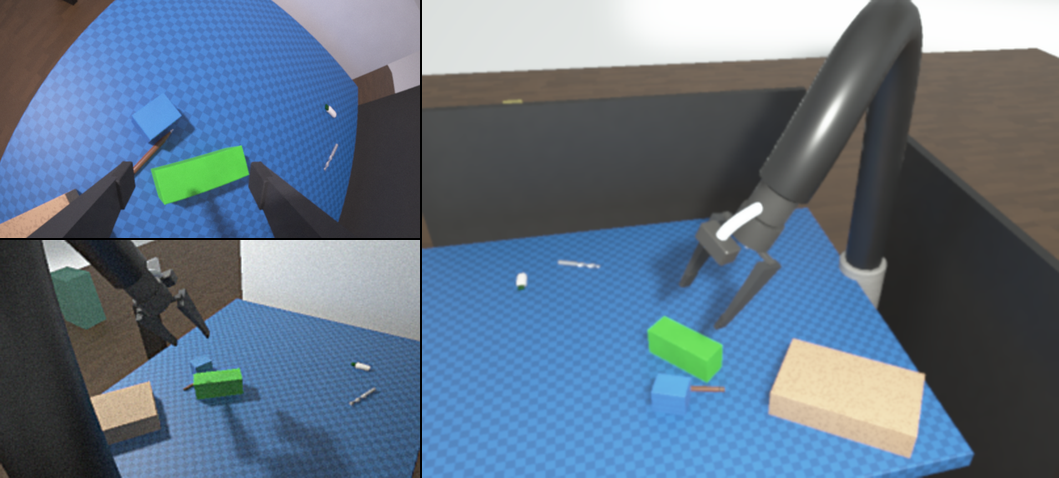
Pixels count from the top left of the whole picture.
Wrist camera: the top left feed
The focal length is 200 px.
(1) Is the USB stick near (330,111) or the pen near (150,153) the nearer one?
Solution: That would be the pen.
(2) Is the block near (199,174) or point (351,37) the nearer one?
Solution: That would be the block near (199,174).
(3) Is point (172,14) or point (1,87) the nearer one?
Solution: That would be point (172,14).
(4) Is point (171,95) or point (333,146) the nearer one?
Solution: That would be point (171,95).
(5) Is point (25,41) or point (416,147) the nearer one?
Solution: That would be point (416,147).
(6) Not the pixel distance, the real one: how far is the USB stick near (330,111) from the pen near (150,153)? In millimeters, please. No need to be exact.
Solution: Around 403 millimetres, point to point.
